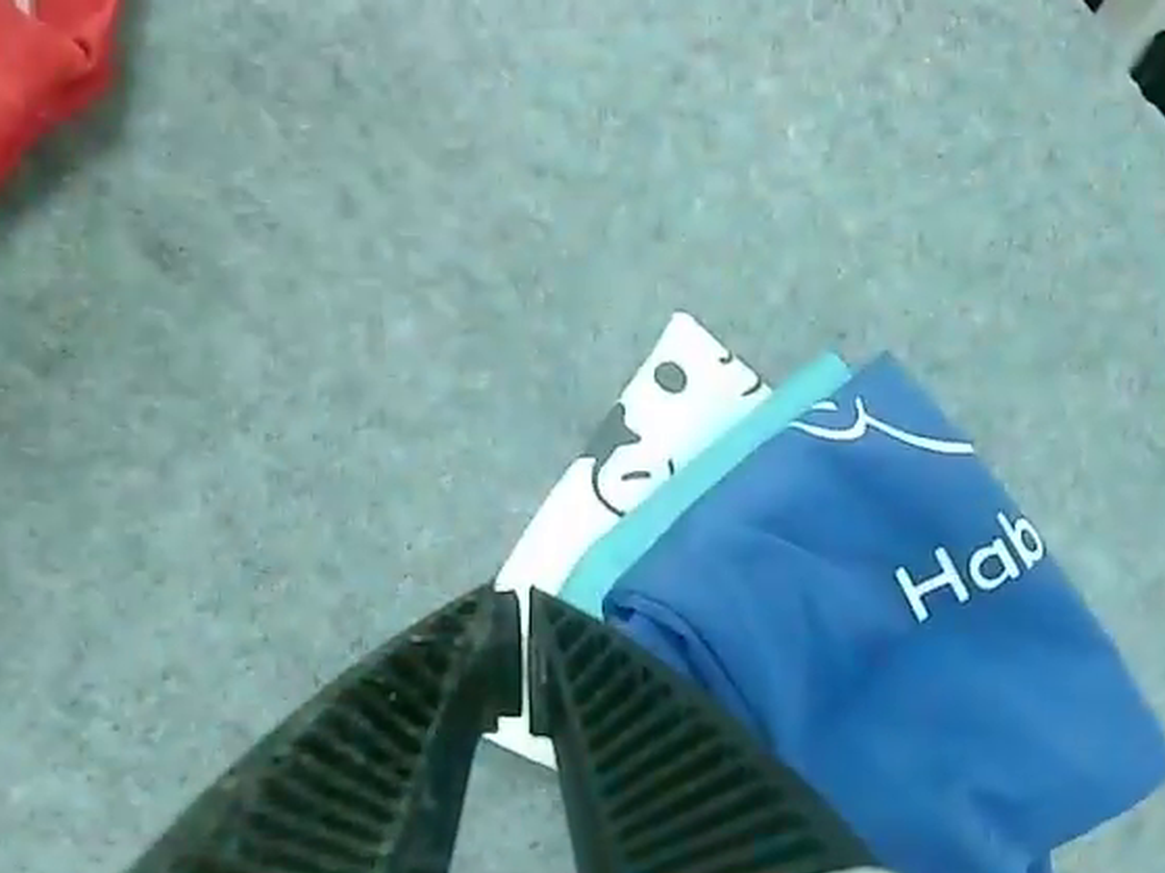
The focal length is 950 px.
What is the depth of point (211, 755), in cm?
27.4
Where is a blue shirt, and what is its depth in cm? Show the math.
Position in the image: (859, 592)
Edges: (734, 474), (1097, 824)
Apparent size = sqrt((1097 - 734)^2 + (824 - 474)^2) = 504 px
True size: about 14.6 cm
Depth = focal length * true size / apparent size = 950 * 14.6 / 504 = 27.5 cm
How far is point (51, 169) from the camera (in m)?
0.258
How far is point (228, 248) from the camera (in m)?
0.271
